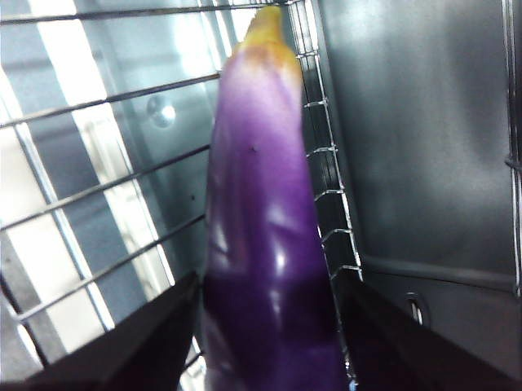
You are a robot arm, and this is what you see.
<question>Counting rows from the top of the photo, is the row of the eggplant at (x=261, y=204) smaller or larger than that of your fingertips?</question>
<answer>smaller</answer>
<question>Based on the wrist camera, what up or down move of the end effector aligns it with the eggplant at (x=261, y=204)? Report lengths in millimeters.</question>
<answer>33 millimetres up</answer>
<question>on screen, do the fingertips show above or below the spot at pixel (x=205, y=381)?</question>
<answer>above</answer>
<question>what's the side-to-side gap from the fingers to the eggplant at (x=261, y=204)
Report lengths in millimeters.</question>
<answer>3 millimetres left</answer>
